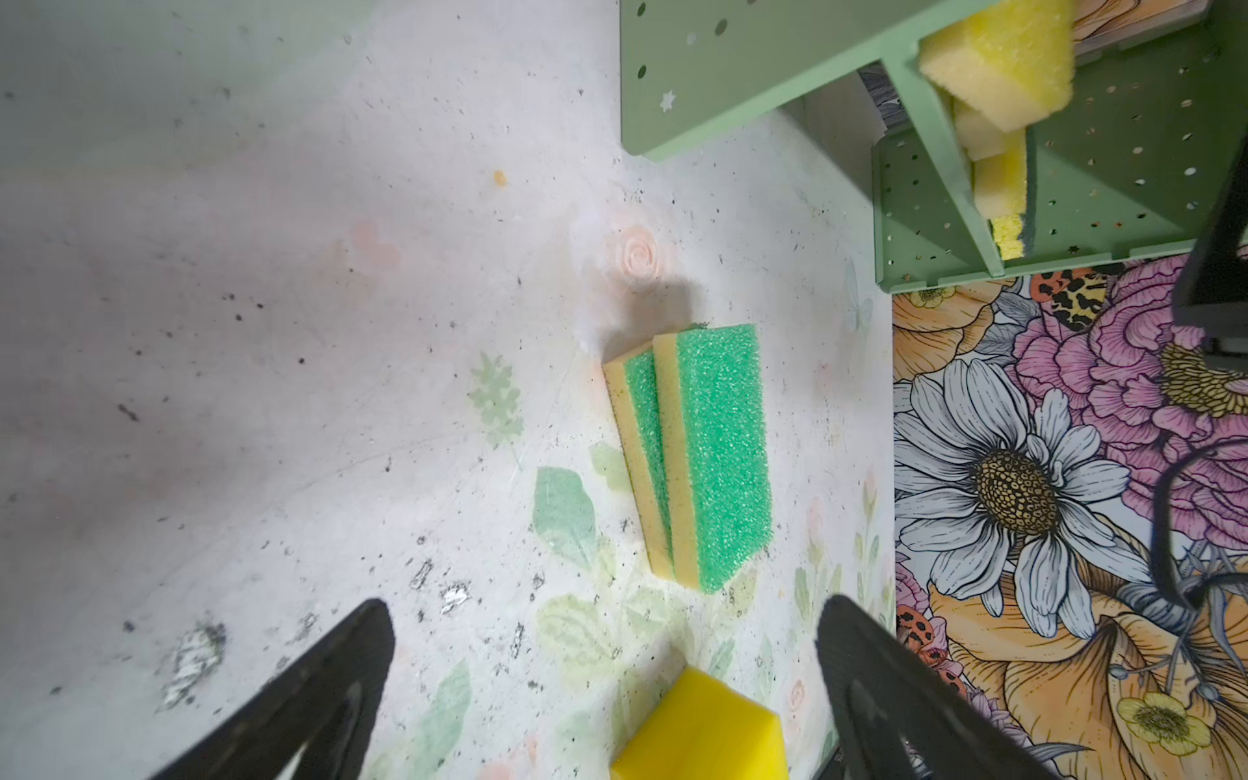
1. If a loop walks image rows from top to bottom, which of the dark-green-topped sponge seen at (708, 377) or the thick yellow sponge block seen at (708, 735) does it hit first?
the dark-green-topped sponge
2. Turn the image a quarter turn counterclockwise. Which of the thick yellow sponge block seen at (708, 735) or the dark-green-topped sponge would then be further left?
the dark-green-topped sponge
